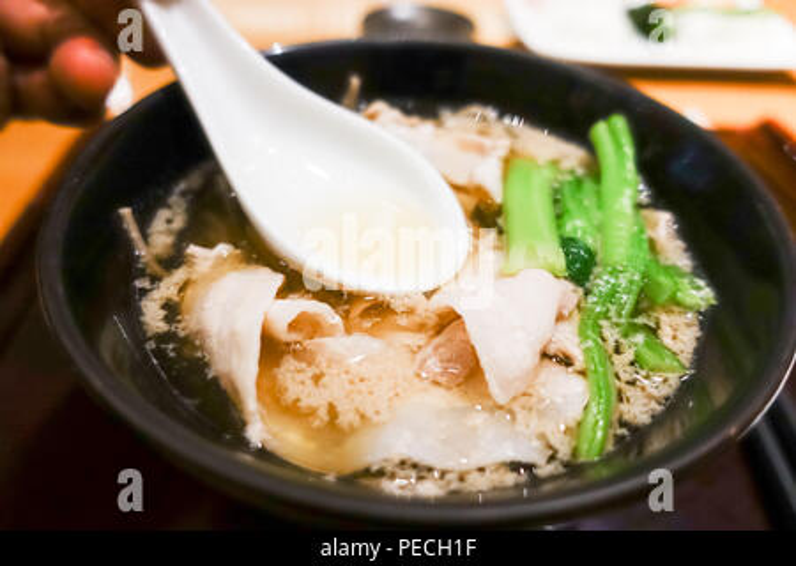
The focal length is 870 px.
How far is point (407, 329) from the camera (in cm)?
22.5
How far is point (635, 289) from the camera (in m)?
0.234
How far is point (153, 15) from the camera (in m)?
0.245
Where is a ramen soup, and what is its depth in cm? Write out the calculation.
Position in the image: (457, 345)
Endpoints: (149, 335), (711, 292)
Size in pixels = sqrt((711 - 149)^2 + (335 - 292)^2) = 564 px
Real size: about 14.3 cm
Depth = focal length * real size / size in pixels = 870 * 14.3 / 564 = 22.1 cm
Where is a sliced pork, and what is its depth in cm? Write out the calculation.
Position in the image: (510, 326)
Endpoints: (490, 393), (533, 269)
Size in pixels = sqrt((533 - 490)^2 + (393 - 269)^2) = 131 px
Real size: about 3.2 cm
Depth = focal length * real size / size in pixels = 870 * 3.2 / 131 = 21.3 cm
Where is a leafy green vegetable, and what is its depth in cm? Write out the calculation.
Position in the image: (597, 374)
Endpoints: (593, 458), (598, 276)
Size in pixels = sqrt((598 - 593)^2 + (458 - 276)^2) = 182 px
Real size: about 4.4 cm
Depth = focal length * real size / size in pixels = 870 * 4.4 / 182 = 21.0 cm
